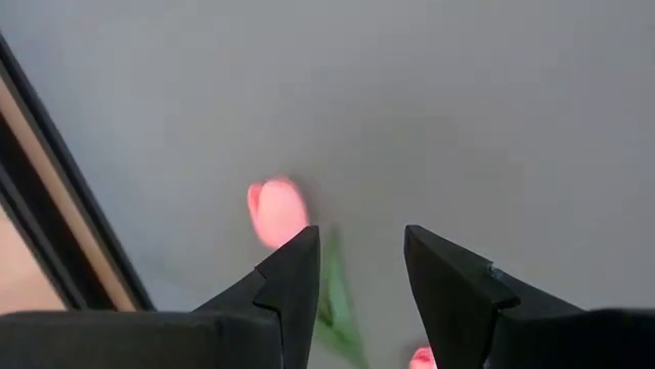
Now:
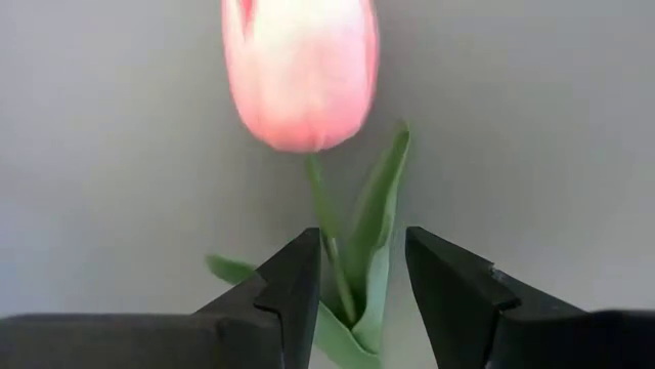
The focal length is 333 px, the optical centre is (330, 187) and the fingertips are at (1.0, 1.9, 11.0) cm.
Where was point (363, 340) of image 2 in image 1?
[343, 335]
